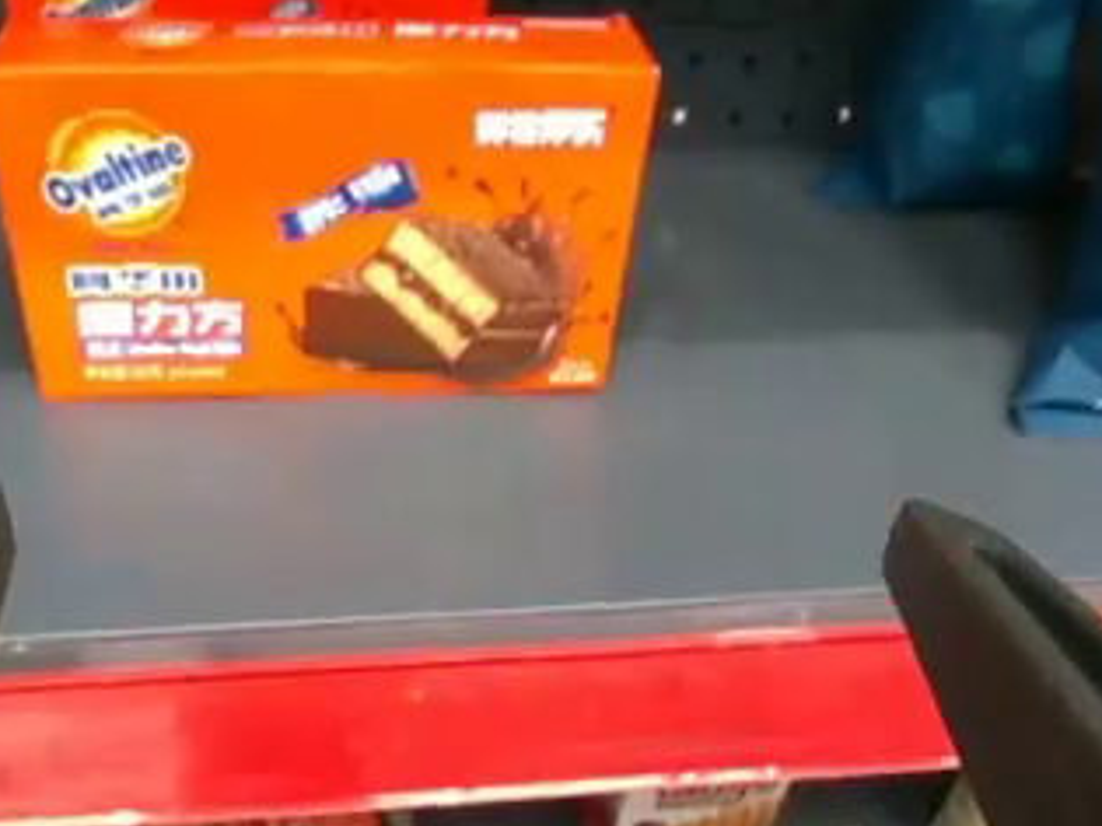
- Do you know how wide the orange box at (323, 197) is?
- The orange box at (323, 197): about 10.6 cm.
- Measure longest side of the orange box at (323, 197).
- It comes to about 17.9 cm.
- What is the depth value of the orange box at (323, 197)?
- It's 32.7 cm away.
